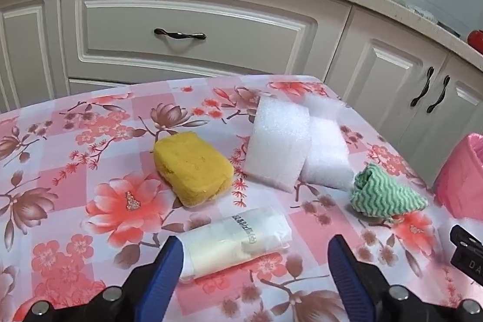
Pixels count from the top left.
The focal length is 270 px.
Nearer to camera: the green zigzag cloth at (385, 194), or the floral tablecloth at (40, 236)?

The floral tablecloth

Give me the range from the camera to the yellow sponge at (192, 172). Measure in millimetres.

211mm

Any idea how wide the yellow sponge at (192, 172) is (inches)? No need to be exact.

2in

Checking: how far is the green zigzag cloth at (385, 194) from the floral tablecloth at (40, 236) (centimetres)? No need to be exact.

31cm

